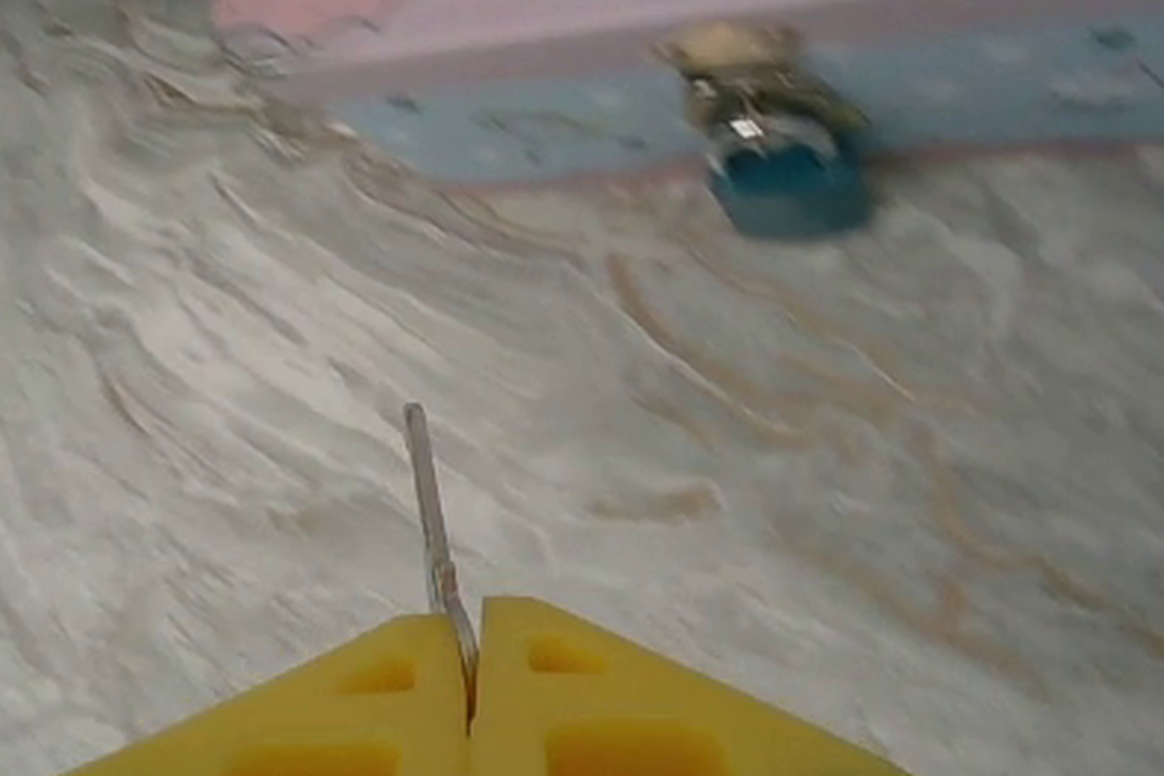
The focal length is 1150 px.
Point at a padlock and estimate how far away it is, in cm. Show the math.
Pixel: (780, 130)
Opposite edges: (707, 154), (844, 102)
Apparent size = √((844 − 707)² + (154 − 102)²) = 147 px
Actual size ≈ 2.3 cm
Depth = focal length × actual size ÷ apparent size = 1150 × 2.3 ÷ 147 = 18.0 cm
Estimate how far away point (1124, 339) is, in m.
0.19
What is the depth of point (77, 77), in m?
0.32
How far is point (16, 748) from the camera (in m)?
0.26
